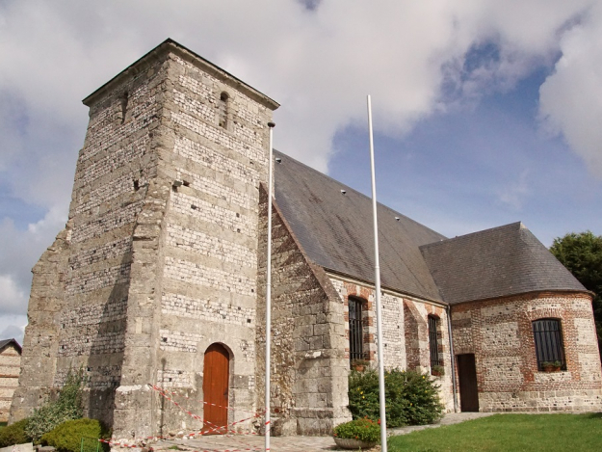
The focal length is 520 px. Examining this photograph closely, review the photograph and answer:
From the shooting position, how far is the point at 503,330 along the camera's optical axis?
19878 mm

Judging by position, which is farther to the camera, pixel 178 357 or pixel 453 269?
pixel 453 269

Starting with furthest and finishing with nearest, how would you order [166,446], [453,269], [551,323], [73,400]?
[453,269]
[551,323]
[73,400]
[166,446]

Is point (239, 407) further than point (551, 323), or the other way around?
point (551, 323)

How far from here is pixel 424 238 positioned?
2842 cm

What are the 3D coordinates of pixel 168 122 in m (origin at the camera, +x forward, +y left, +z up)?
(14.45, 3.67, 2.85)

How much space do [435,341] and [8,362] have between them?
2290cm

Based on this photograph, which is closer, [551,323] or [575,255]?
[551,323]

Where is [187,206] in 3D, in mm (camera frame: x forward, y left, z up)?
(14154, 3079, 522)

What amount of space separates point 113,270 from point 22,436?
180 inches

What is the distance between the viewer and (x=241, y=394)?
46.0 feet

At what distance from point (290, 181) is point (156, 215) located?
25.5ft

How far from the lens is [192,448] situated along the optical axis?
1063 cm

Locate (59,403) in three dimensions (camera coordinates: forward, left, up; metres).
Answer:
(13.23, 6.10, -4.48)

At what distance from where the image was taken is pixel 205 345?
13.5m

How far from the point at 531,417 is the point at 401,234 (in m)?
11.5

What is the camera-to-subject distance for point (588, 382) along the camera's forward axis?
18.3 meters

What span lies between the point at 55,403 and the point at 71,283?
3.44 meters

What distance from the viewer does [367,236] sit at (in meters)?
21.4

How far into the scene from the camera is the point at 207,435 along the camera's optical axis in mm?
12861

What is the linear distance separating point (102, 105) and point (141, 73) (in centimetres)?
209

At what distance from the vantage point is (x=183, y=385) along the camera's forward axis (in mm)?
12736

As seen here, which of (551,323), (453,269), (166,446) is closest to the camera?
(166,446)
